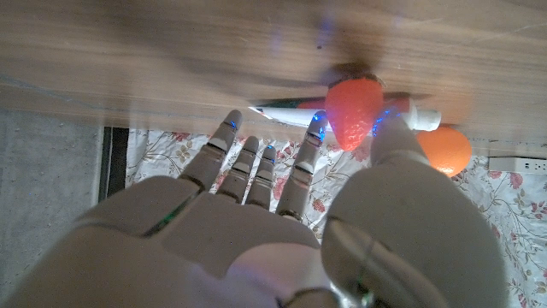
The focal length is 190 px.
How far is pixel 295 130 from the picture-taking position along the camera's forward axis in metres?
0.389

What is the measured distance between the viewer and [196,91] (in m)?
0.205

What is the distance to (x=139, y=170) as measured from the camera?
579 millimetres

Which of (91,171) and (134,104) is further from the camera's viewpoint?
(91,171)

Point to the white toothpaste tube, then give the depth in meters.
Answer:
[284, 112], 0.207 meters

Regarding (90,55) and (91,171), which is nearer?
(90,55)

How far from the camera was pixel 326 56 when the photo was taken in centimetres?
12.1

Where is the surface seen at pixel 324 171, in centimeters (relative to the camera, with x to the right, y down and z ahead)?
(15.3, 3.2, 61.5)

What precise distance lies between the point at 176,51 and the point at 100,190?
67.6 centimetres

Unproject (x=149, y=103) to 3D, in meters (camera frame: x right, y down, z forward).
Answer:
(-0.176, -0.072, 0.265)

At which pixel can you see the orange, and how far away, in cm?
[444, 150], 26.3 cm

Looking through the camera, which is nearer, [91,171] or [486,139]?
[486,139]

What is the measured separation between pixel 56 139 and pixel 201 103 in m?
0.497

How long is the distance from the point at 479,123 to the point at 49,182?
85.0 cm

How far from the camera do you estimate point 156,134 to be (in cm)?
57.9

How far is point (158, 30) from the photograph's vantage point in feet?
0.350

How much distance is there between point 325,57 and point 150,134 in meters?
0.615

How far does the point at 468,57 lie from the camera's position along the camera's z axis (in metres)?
0.113

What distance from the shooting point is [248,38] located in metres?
0.108
